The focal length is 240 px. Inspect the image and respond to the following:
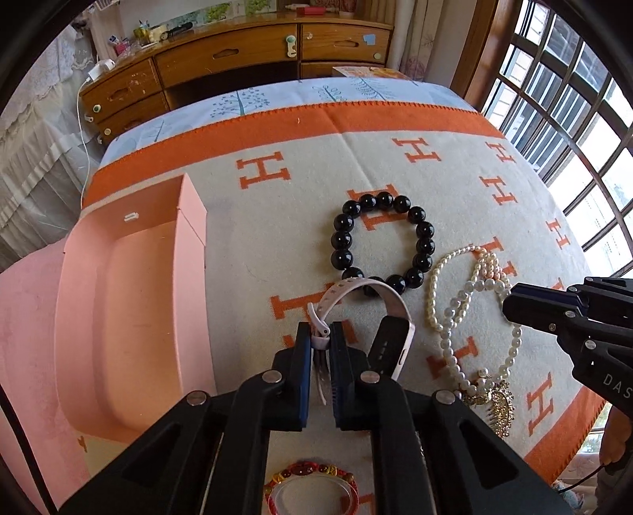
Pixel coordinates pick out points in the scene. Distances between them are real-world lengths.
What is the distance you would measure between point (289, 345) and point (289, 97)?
1.054 feet

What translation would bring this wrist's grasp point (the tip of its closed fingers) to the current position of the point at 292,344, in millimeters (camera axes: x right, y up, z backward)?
(-15, -14, -21)

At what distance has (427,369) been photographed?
5.67 inches

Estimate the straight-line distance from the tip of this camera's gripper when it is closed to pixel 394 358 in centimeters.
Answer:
4.7

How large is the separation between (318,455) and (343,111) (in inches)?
13.79

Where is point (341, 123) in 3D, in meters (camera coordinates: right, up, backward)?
(0.031, 0.172, -0.250)

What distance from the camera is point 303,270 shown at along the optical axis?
0.566ft

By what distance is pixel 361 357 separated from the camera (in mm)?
91

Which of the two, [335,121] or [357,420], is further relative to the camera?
[335,121]

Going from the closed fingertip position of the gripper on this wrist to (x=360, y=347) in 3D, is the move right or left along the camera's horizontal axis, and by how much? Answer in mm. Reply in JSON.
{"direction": "right", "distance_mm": 30}

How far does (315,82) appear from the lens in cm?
31.1

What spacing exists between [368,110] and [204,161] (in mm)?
215

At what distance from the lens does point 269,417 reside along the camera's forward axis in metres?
0.064

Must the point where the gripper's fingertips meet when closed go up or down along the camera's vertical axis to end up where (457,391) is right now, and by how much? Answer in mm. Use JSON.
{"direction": "down", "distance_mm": 52}

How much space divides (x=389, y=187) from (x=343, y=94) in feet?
0.671

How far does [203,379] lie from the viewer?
12.2 cm

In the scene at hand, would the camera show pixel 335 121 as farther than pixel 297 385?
Yes

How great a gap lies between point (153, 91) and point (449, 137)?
933mm

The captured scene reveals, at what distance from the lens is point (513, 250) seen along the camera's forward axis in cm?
18.7

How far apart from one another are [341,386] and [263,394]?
0.085 ft

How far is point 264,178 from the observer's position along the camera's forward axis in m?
0.209

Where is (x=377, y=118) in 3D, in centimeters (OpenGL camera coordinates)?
(8.0, 19.2, -26.1)

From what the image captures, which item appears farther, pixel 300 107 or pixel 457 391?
pixel 300 107

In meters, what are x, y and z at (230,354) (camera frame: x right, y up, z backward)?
(-0.056, -0.056, -0.147)

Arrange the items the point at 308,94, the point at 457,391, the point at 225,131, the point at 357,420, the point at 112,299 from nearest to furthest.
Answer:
the point at 357,420
the point at 457,391
the point at 112,299
the point at 225,131
the point at 308,94

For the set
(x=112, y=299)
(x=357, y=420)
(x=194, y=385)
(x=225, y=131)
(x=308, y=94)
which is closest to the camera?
(x=357, y=420)

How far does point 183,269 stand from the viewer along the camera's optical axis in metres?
0.130
